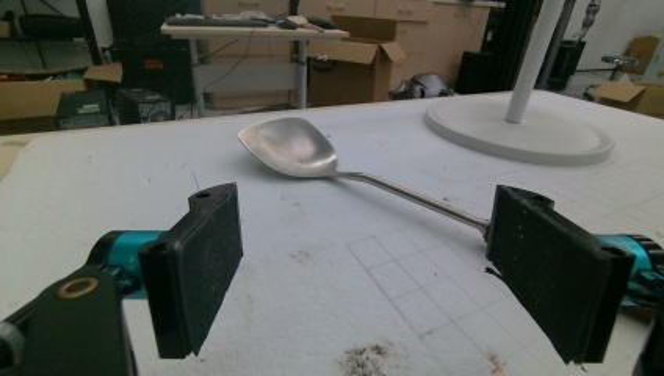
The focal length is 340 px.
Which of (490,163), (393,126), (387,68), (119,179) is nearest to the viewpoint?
(119,179)

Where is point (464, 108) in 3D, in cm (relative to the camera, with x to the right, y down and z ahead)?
(17.8, -10.7, 45.7)

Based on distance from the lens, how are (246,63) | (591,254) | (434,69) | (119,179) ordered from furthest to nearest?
1. (434,69)
2. (246,63)
3. (119,179)
4. (591,254)

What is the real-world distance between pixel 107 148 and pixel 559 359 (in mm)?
368

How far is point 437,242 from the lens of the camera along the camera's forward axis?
216 mm

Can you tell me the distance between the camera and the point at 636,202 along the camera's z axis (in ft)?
0.905

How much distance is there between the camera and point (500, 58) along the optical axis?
2.539 m

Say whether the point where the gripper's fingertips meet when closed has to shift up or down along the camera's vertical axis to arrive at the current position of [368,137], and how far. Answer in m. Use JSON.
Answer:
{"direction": "up", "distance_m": 0.063}

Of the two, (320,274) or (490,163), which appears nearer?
(320,274)

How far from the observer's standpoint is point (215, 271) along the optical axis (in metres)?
0.081

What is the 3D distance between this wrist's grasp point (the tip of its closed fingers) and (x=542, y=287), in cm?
5.5

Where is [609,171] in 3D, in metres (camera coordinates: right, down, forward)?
(0.270, -0.016, 0.327)

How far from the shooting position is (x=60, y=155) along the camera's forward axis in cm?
29.6

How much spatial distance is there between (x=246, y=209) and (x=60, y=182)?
149mm

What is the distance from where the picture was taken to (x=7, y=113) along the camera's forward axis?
1858mm

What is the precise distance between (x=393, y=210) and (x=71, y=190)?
0.777ft

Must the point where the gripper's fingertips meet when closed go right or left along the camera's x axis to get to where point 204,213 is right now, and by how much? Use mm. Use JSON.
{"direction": "left", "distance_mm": 39}

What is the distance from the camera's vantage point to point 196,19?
1.513 m

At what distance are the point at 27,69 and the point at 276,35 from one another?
1866mm

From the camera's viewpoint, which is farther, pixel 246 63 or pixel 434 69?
pixel 434 69

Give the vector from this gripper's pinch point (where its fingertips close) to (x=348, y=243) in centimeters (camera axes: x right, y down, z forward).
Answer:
(0.1, 2.7, 9.7)

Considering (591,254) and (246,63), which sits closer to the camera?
(591,254)

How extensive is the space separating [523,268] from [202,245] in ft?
0.257

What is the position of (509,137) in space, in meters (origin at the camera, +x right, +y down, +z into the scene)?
(0.191, -0.055, 0.364)

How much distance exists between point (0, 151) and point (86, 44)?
99.13 inches

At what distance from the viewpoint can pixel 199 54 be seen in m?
1.940

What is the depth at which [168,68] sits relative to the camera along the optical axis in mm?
2128
